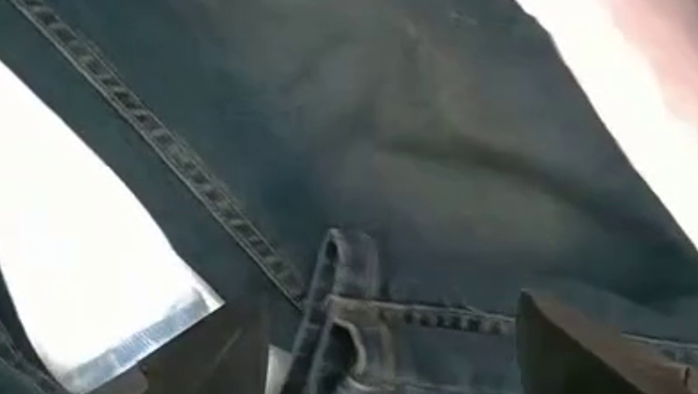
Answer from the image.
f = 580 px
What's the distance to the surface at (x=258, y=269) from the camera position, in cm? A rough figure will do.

25 cm

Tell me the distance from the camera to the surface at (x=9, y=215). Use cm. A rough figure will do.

24 cm

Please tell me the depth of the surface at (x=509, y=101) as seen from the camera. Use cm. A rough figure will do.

29 cm

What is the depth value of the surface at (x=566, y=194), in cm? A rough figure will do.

28 cm

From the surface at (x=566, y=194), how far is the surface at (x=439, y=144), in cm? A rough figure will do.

7 cm

